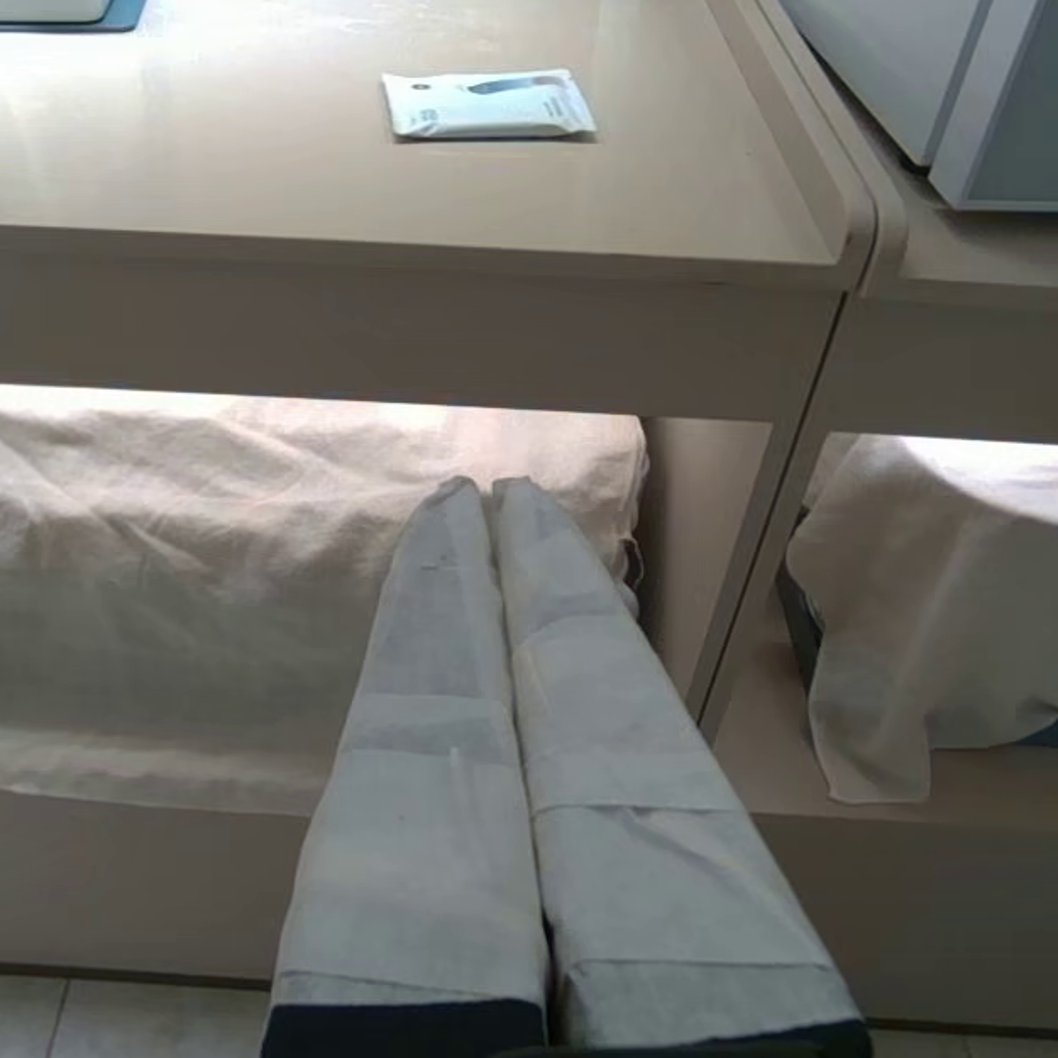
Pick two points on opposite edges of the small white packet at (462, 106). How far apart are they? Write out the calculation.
True size ≈ 12.1 cm
Edge pixels: (391, 109), (585, 102)
Size in the image = sqrt((585 - 391)^2 + (109 - 102)^2) = 194 px
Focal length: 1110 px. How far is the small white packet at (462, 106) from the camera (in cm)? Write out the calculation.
Distance from the camera = focal length * true size / size in the image = 1110 * 12.1 / 194 = 69.2 cm
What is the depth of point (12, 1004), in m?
1.191
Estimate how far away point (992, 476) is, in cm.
83.9
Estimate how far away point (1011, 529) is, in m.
0.821
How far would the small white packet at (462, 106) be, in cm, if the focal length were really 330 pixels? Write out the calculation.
Distance from the camera = focal length * true size / size in the image = 330 * 12.1 / 194 = 20.6 cm
